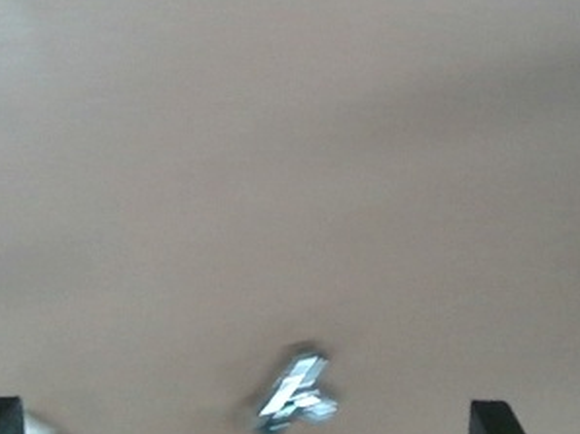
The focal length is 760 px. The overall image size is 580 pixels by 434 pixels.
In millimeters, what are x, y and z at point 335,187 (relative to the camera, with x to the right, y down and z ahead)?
(26, -17, 438)

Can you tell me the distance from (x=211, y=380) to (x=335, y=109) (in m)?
0.183

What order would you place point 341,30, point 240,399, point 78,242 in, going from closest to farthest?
1. point 341,30
2. point 78,242
3. point 240,399

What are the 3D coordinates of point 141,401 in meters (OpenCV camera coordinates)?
(-0.092, 0.113, 0.474)

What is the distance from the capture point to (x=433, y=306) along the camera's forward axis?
0.464 metres

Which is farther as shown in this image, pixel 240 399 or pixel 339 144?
pixel 240 399

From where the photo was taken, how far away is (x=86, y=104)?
41.6cm

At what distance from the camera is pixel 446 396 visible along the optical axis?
19.01 inches

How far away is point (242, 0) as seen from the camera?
0.403m

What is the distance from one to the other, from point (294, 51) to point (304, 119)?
3.9cm

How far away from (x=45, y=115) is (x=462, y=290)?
264mm

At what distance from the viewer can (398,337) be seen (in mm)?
469

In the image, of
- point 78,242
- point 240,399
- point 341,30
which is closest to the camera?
point 341,30

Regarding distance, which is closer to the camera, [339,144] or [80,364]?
[339,144]

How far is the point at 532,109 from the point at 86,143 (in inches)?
10.02

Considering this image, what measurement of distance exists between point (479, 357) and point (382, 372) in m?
0.061

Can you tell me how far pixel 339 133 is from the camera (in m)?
0.428

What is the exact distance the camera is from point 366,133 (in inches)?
16.88

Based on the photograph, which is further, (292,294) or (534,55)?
(292,294)

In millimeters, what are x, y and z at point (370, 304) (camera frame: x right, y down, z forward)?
(49, 52, 461)

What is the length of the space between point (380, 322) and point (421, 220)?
0.068 meters

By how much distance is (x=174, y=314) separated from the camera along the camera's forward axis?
0.457 m

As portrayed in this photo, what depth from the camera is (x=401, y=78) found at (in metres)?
0.420
